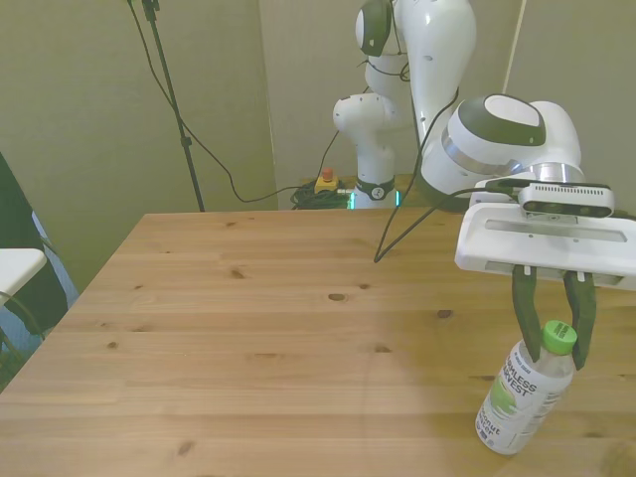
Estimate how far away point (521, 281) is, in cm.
40.9
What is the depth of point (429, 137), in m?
0.606
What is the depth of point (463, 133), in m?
0.469
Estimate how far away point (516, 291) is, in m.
0.419
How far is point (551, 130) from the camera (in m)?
0.478
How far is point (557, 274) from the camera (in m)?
0.430
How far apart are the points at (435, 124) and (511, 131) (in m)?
0.178
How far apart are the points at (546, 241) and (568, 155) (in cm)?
12.1
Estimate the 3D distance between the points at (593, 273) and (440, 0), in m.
0.439
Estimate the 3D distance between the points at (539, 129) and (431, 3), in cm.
27.1
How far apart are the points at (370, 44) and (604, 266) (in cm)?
57.0
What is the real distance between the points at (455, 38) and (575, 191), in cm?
29.9
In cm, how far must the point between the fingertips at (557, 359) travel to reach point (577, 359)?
1.6
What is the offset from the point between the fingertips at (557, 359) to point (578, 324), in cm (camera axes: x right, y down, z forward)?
2.3, -3.2, 0.4
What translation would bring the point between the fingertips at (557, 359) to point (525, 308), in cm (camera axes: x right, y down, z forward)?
-1.9, -4.4, 2.3
